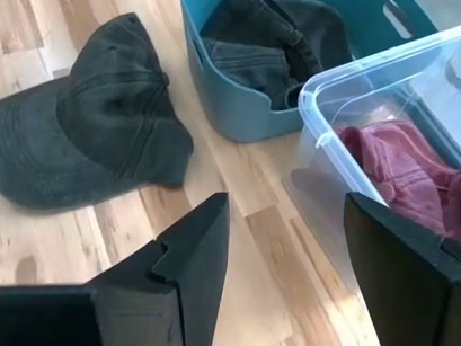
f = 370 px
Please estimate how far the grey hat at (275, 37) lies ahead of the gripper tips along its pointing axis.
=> I'd say 39.0 centimeters.
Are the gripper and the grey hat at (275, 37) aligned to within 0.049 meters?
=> yes
